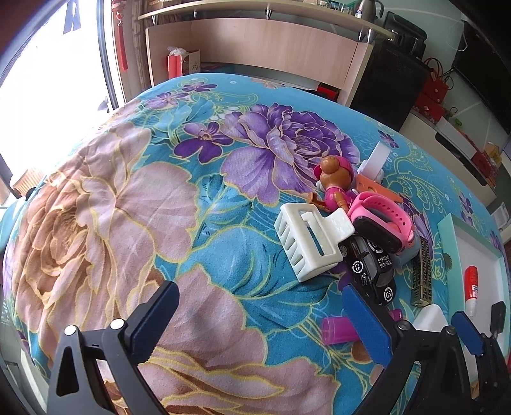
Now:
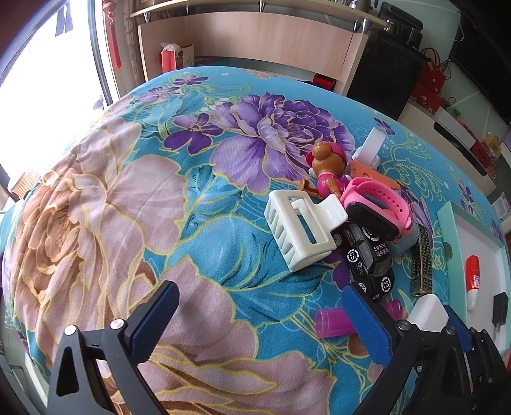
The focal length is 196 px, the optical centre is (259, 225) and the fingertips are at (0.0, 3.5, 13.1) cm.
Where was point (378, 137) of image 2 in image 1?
[383, 151]
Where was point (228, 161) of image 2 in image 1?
[238, 171]
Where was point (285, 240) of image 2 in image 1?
[295, 251]
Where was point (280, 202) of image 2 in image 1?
[291, 215]
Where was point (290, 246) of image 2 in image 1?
[300, 258]
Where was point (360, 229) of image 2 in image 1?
[365, 242]
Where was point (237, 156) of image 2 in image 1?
[247, 167]
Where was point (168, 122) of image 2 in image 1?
[179, 129]
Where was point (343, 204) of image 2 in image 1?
[350, 218]
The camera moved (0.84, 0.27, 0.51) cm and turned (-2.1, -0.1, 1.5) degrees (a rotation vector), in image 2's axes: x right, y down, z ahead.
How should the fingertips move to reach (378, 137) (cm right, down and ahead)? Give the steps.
Same point in image 1: (383, 151)
Lens distortion: too large to triangulate
Estimated depth ~ 17.4 cm
Right of the camera ~ 13.3 cm
Down from the camera ~ -9.8 cm
Offset = (right, down, depth) - fingertips = (13.3, -9.8, 17.4) - (0.0, 3.5, 13.1) = (13.3, -13.3, 4.3) cm
Between the fingers? no
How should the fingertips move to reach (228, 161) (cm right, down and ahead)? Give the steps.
Same point in image 1: (238, 171)
Lens distortion: small
With the camera's turn undone = (238, 171) rotated by (2.1, 0.1, -1.5) degrees = (237, 164)
Parallax in x = 237 - 228 = 9 px, too small to triangulate
Estimated depth ~ 18.2 cm
Right of the camera ~ -3.0 cm
Down from the camera ~ -6.2 cm
Offset = (right, down, depth) - fingertips = (-3.0, -6.2, 18.2) - (0.0, 3.5, 13.1) = (-3.0, -9.7, 5.1) cm
Between the fingers? no
